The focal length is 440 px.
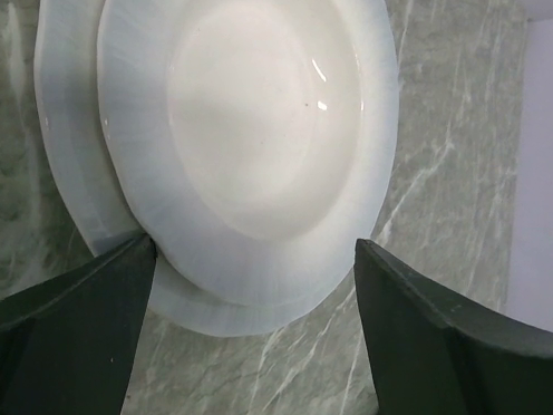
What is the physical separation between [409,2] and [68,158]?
32.1 cm

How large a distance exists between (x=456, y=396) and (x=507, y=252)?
0.629 meters

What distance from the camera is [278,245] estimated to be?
0.667ft

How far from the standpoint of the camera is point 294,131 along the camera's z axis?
23.4 cm

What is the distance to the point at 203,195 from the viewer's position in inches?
7.16

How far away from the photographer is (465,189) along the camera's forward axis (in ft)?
1.574

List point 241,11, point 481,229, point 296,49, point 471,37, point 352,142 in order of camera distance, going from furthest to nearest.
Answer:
point 481,229 > point 471,37 > point 352,142 > point 296,49 > point 241,11

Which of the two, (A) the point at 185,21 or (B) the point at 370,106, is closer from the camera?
(A) the point at 185,21

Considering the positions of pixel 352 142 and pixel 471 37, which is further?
pixel 471 37

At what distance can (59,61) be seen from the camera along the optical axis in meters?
0.124

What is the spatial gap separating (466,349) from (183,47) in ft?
0.511

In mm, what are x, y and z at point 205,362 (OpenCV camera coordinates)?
(-37, 81, 230)

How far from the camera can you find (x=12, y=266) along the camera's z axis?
0.158m

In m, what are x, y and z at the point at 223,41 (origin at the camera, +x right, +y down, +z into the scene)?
(-0.024, -0.075, 0.194)

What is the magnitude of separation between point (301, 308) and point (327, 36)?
14.1 cm

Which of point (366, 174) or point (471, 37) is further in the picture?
point (471, 37)

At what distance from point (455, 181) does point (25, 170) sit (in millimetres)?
409

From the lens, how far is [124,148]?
137 millimetres

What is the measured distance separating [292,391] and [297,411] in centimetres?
1.7

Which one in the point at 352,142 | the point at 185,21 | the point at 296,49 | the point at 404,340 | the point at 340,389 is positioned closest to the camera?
the point at 404,340

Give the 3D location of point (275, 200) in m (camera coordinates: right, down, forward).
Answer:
(0.000, -0.004, 0.225)

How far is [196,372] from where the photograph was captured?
227 millimetres

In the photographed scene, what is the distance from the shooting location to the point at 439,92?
409 millimetres
